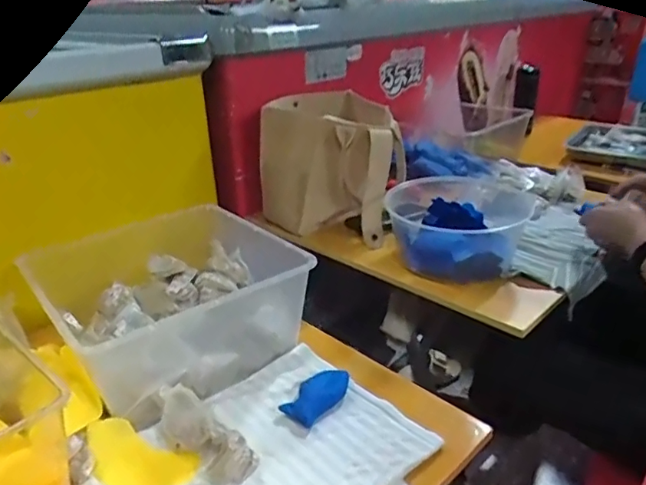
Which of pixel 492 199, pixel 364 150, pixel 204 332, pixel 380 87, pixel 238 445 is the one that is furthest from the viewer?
pixel 380 87

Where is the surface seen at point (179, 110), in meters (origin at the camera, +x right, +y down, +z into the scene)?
(-0.274, -0.251, 1.000)

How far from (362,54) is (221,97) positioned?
39.3 centimetres

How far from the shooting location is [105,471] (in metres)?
0.540

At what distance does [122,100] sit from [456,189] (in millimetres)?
679

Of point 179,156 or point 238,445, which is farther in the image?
point 179,156

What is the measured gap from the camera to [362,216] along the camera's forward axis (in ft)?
3.102

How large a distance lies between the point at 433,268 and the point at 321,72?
56.2cm

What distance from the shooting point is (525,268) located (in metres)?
0.817

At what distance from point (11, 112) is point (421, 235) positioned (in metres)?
0.861

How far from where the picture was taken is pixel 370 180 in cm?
91.5

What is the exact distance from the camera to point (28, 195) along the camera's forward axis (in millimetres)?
1138

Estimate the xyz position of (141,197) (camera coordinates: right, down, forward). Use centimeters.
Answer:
(-39.5, -9.8, 114.5)

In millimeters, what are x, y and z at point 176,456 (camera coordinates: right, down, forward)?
(-156, 229, 560)

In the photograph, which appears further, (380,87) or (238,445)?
(380,87)

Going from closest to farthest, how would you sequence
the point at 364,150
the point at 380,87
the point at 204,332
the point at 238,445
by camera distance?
the point at 238,445 → the point at 204,332 → the point at 364,150 → the point at 380,87

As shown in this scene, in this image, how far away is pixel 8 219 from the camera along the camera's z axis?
1.150 m

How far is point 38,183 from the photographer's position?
44.35 inches

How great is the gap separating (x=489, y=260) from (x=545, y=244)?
18.0 centimetres

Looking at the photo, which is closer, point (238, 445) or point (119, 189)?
point (238, 445)

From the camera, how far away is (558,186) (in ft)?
3.547

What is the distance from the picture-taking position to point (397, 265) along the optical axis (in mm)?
833

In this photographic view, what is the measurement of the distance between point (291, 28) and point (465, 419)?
2.563ft
